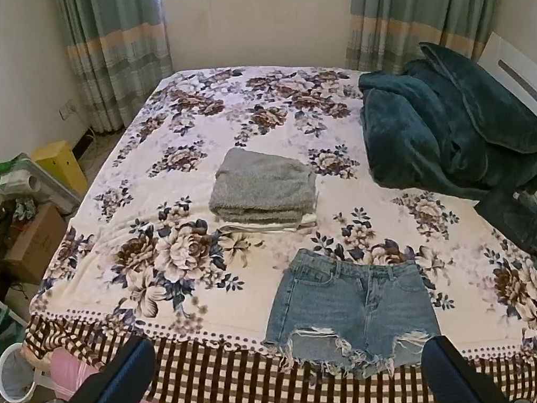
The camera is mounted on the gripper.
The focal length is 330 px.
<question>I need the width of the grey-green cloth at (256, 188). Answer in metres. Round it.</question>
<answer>around 0.30 metres</answer>
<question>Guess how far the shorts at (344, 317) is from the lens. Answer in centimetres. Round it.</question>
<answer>around 82 centimetres</answer>
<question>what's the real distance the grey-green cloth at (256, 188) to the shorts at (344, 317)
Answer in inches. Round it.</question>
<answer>around 17 inches</answer>
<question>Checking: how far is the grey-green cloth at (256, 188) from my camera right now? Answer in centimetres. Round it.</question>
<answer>around 93 centimetres</answer>
